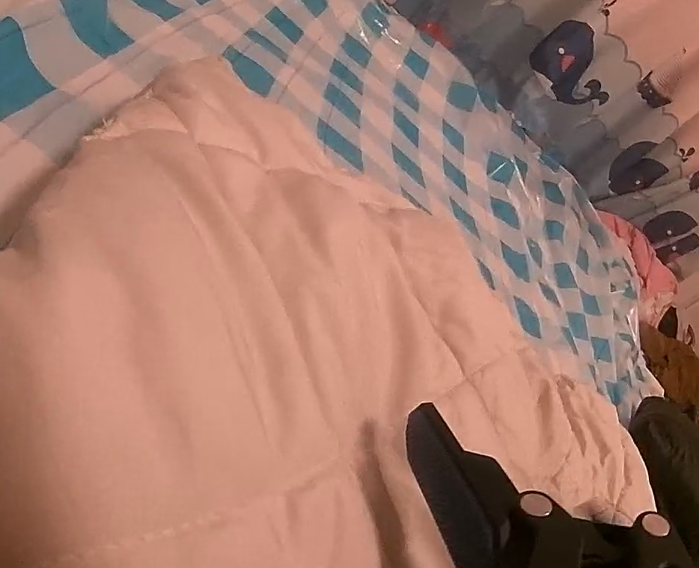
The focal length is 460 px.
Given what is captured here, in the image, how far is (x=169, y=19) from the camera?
1.088 feet

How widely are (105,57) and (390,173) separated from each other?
296mm

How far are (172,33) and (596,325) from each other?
86.3cm

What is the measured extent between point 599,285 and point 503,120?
411mm

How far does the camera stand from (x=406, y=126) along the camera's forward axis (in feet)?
2.05

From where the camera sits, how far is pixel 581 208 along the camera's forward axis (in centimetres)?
101.6

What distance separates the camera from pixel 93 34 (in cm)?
24.1

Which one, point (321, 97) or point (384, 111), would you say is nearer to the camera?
point (321, 97)

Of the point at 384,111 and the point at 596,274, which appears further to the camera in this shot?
the point at 596,274

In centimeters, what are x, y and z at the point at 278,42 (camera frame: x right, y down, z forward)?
(-7.3, -28.4, 49.1)

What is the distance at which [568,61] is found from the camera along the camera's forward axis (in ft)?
3.35

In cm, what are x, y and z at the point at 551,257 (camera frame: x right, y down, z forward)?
(38.9, -5.2, 83.0)

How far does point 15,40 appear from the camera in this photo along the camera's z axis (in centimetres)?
17.2

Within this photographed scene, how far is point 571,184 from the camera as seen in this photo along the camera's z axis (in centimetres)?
100.6

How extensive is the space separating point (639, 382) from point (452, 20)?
40.50 inches

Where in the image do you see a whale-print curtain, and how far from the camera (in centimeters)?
(561, 25), 96.4 centimeters

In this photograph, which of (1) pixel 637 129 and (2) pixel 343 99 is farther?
(1) pixel 637 129

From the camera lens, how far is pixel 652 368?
1267 millimetres

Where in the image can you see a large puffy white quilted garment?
(186, 386)
